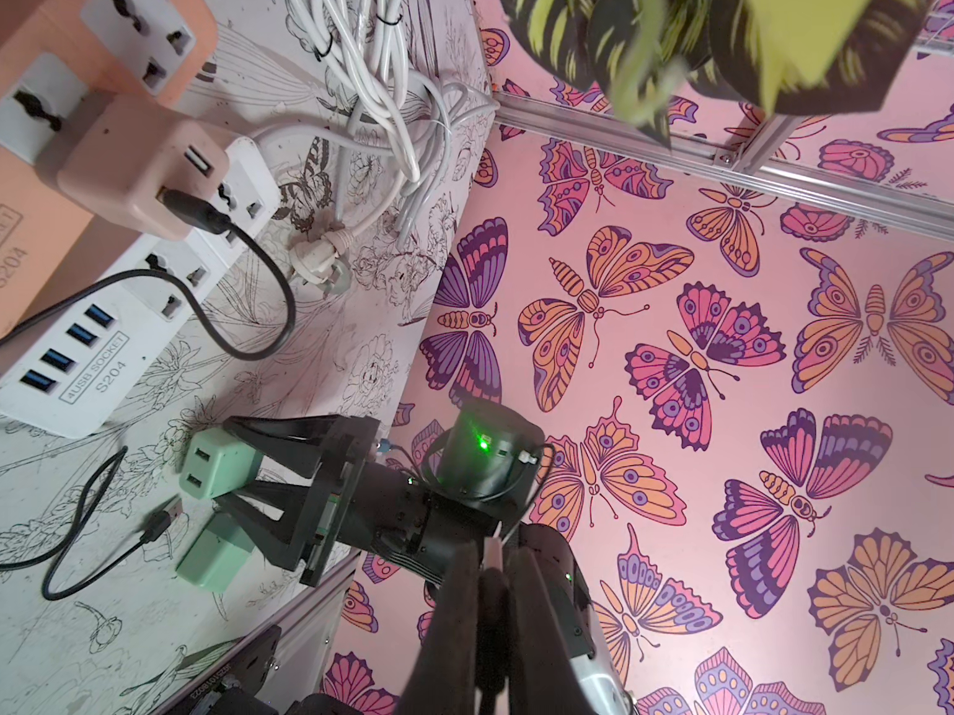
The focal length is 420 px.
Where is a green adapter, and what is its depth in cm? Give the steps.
Position in the image: (209, 464)
Endpoints: (188, 450), (243, 485)
Apparent size = √((243 - 188)² + (485 - 450)²) = 65 px
True size ≈ 4.6 cm
Depth = focal length × true size / apparent size = 420 × 4.6 / 65 = 29.7 cm
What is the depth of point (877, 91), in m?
0.116
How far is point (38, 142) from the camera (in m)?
0.148
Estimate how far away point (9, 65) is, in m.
0.136
